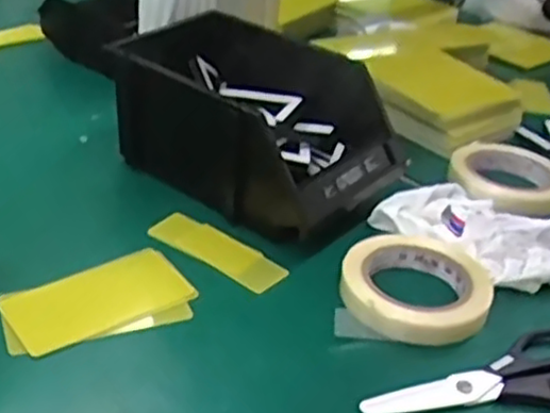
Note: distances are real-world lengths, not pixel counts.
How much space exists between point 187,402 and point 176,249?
164 millimetres

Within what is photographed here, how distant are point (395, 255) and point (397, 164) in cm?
11.4

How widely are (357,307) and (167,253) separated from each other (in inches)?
6.46

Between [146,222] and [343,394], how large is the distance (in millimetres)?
242

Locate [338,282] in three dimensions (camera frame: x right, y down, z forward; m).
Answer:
(0.050, 0.060, 0.601)

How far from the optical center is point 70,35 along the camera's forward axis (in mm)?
921

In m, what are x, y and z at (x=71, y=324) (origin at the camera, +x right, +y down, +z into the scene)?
(-0.149, 0.086, 0.542)

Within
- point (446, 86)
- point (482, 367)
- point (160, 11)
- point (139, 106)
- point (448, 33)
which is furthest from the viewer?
point (448, 33)

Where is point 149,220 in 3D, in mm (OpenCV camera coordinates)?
(-111, 13, 658)

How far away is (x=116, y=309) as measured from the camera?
22.13 inches

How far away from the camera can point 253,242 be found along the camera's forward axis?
65.0cm

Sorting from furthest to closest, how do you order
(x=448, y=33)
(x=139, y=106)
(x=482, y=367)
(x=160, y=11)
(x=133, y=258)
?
(x=448, y=33) > (x=160, y=11) > (x=139, y=106) > (x=133, y=258) > (x=482, y=367)

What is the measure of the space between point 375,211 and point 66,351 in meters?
0.301

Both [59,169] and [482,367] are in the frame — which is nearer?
[482,367]

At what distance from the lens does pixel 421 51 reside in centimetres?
97.4

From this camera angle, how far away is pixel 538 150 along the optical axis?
881 mm

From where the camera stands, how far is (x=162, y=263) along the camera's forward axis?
609 mm

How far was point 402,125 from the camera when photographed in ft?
2.855

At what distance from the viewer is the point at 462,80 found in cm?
96.6

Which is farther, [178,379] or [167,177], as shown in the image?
[167,177]

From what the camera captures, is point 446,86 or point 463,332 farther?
point 446,86

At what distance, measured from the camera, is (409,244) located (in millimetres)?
641

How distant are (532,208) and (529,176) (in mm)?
62
